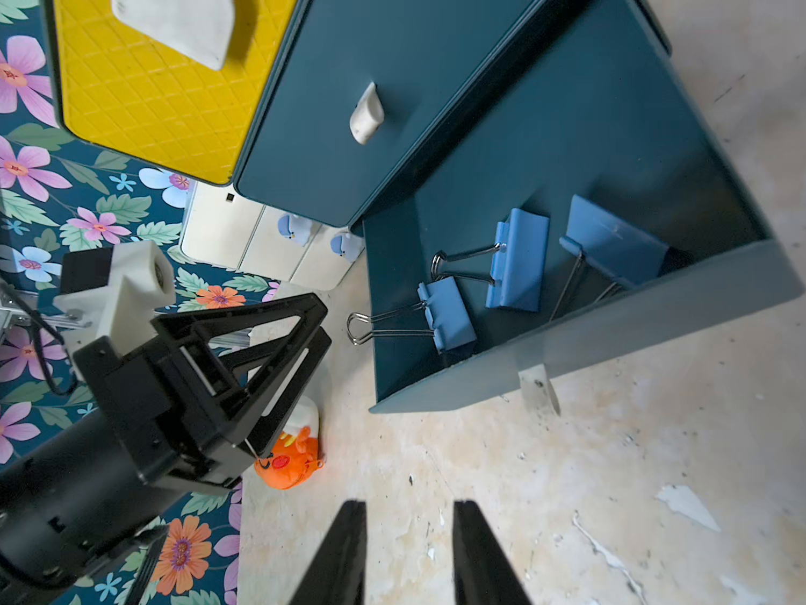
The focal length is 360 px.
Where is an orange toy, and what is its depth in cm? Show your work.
Location: (295, 460)
Edge pixels: (264, 481), (316, 438)
Size in the image = sqrt((316 - 264)^2 + (481 - 438)^2) = 67 px
Real size ≈ 6.9 cm
Depth = focal length * real size / size in the image = 360 * 6.9 / 67 = 37.1 cm
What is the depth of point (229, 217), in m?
0.33
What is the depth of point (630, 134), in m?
0.17
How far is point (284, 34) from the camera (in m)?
0.14
